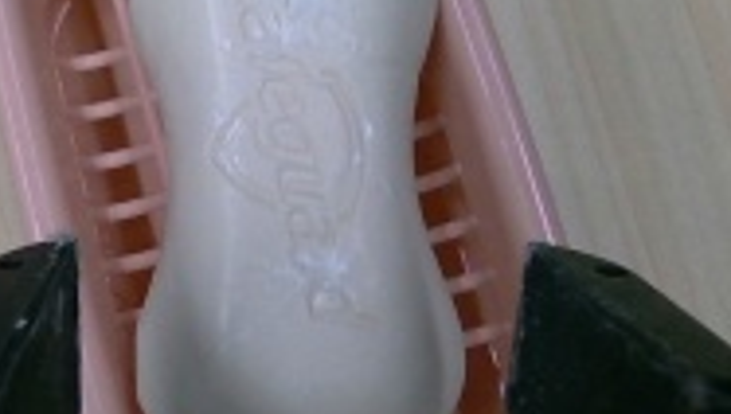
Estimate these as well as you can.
- the white soap bar seen at 295,181 behind the spot at pixel 600,306 (depth): 3.8 centimeters
- real distance the dish seen at 13,5 to the white soap bar seen at 295,181: 5.8 centimeters
- camera depth of the dish seen at 13,5: 13.6 centimeters
- camera proximity the spot at pixel 248,212 vs the spot at pixel 68,119: the spot at pixel 248,212
